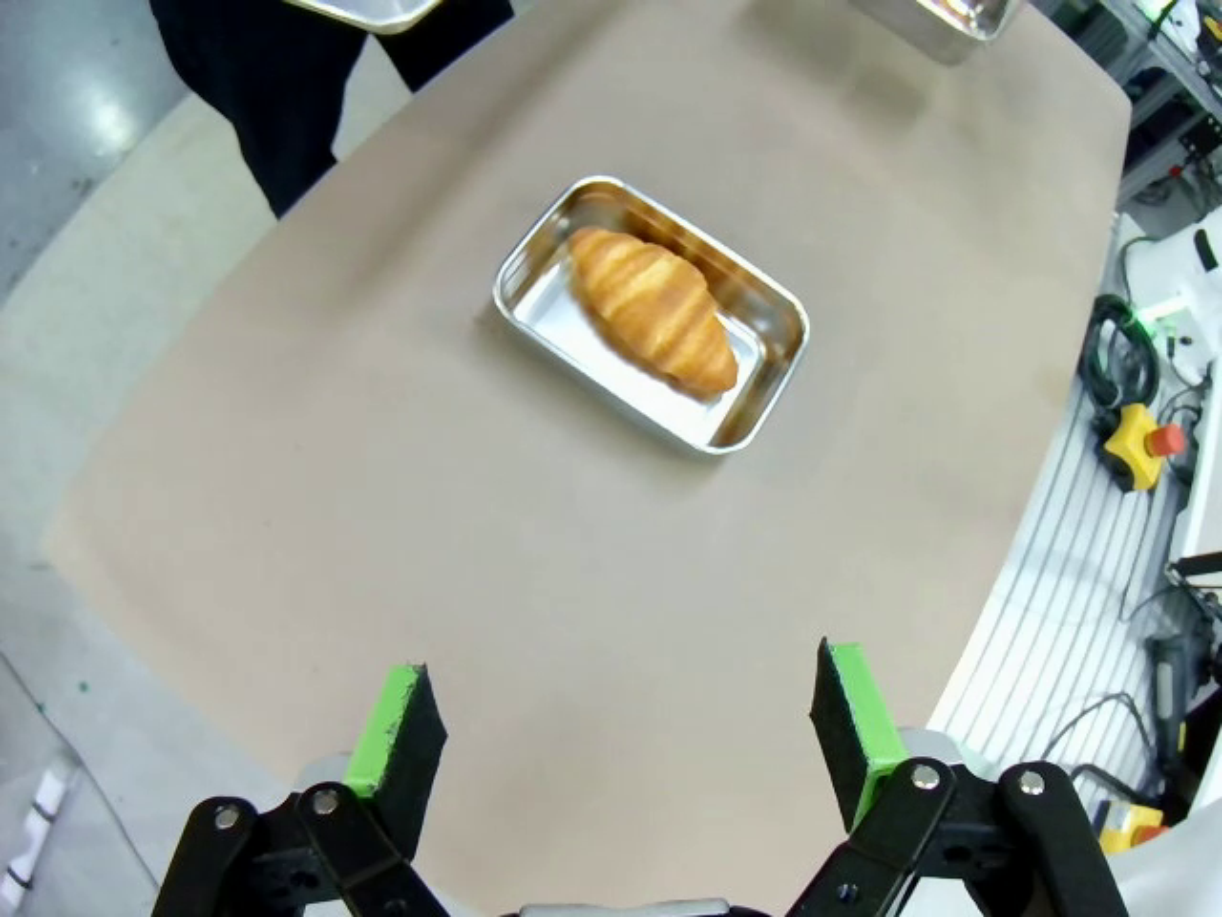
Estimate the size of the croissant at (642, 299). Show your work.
Actual size ~ 13.5 cm
Edges: (569, 250), (736, 361)
Size in pixels = sqrt((736 - 569)**2 + (361 - 250)**2) = 201 px
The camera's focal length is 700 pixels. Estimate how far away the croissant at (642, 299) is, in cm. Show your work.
Distance from the camera = focal length * actual size / size in pixels = 700 * 13.5 / 201 = 47.0 cm
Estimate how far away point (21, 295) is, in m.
1.237
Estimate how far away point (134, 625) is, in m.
0.375
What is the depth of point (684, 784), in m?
0.418
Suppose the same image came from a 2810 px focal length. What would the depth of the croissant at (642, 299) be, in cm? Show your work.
Distance from the camera = focal length * actual size / size in pixels = 2810 * 13.5 / 201 = 188.7 cm
